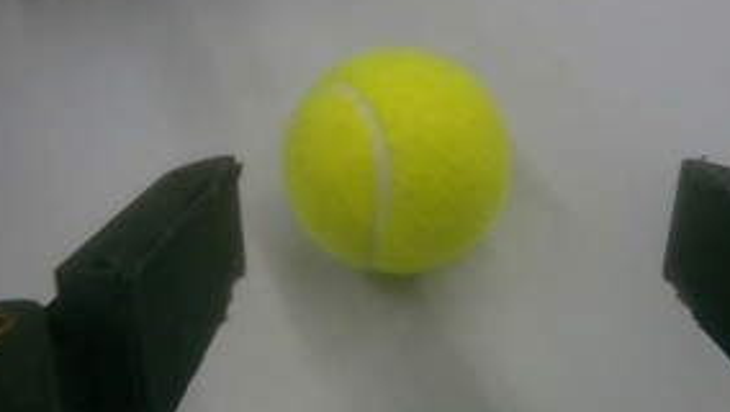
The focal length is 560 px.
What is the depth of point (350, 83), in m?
0.15
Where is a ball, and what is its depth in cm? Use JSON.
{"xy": [397, 160], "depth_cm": 13.9}
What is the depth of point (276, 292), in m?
0.18
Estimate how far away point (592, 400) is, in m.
0.16
